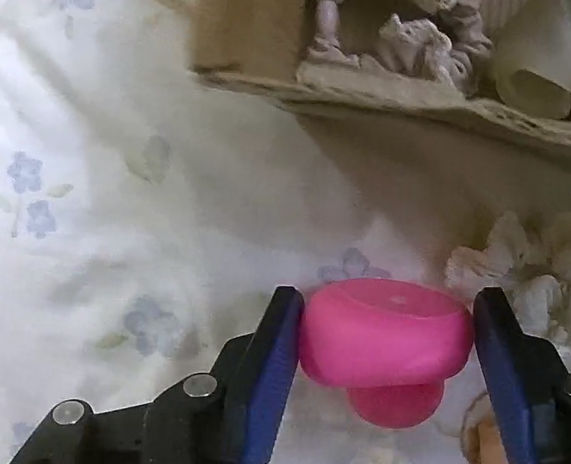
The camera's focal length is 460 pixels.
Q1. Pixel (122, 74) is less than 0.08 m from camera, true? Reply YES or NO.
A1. NO.

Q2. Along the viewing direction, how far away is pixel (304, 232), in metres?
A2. About 0.146 m from the camera.

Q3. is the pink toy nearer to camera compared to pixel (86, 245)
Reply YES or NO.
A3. YES.

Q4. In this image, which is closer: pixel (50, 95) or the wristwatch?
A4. I don't see the wristwatch anywhere in the frame.

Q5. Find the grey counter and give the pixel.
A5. No grey counter in view, so I can't say.

